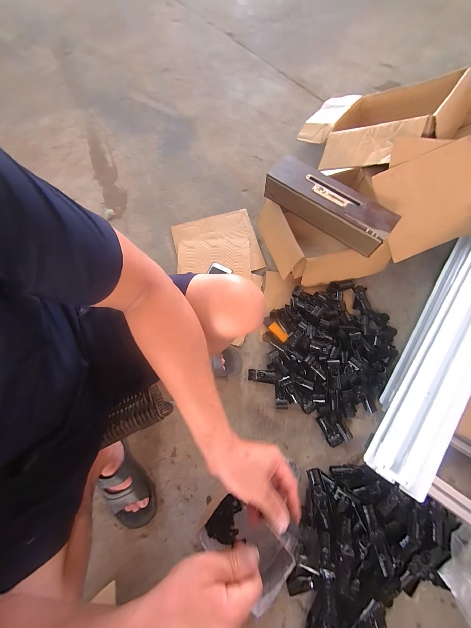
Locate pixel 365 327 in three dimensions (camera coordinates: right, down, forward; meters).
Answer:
(0.413, 0.042, 0.732)

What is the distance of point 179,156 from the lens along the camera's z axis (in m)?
1.008

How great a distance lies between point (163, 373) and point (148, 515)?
1.799 ft

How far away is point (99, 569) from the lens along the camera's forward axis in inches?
23.00

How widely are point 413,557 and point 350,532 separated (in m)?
0.167

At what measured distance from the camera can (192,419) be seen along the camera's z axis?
0.306 m

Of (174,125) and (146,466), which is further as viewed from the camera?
(174,125)

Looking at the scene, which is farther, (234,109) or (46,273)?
(234,109)

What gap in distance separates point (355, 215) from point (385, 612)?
3.196 feet

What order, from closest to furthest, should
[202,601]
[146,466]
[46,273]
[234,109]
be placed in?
[46,273]
[202,601]
[146,466]
[234,109]

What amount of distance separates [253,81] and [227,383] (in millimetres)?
1437

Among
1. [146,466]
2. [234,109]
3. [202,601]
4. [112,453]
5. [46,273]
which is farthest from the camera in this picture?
[234,109]

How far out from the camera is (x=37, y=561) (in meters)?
0.329

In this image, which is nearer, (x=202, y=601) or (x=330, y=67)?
(x=202, y=601)

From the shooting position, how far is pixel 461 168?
0.699 meters

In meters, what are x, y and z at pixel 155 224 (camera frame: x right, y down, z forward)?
(-0.313, -0.350, 0.905)

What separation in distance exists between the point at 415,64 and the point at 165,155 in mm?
1384

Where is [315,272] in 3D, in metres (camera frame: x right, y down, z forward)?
(0.254, -0.131, 0.729)

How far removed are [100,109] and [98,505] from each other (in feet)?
5.612

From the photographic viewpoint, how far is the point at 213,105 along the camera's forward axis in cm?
109.2

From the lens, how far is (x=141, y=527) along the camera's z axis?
0.602 m

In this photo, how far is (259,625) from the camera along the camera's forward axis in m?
0.557

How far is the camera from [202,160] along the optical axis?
993mm
